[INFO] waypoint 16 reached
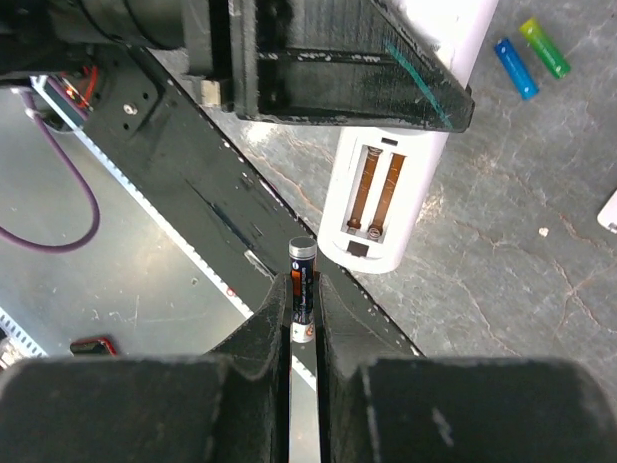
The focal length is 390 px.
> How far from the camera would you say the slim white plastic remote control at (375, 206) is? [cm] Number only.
18.3
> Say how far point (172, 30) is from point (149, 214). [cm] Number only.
29.2
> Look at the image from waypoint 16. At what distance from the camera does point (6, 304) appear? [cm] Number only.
56.9
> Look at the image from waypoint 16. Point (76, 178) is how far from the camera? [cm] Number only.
40.0
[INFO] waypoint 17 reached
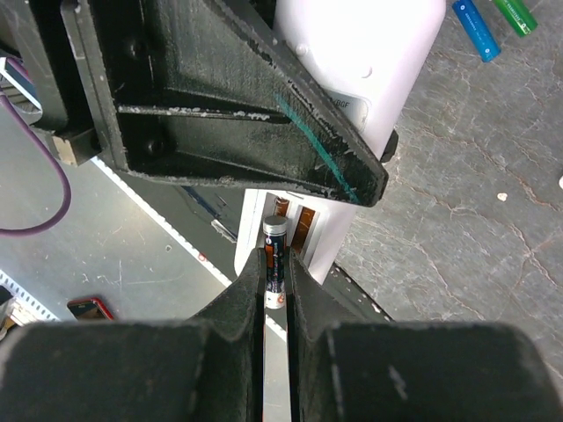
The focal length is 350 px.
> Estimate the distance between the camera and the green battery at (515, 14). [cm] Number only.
20.2
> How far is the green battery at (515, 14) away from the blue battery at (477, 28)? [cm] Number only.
2.0
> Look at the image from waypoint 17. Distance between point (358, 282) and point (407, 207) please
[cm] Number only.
9.7
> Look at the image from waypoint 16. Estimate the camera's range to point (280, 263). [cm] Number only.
38.7
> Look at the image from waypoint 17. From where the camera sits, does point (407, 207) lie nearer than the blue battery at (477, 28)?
no
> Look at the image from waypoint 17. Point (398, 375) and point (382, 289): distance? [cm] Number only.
32.5
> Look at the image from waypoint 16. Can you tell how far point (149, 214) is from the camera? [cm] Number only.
41.7
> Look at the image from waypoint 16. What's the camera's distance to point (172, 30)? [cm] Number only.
15.6
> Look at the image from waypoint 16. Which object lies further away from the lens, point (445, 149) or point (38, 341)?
point (38, 341)
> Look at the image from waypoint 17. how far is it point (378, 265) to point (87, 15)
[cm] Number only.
29.9
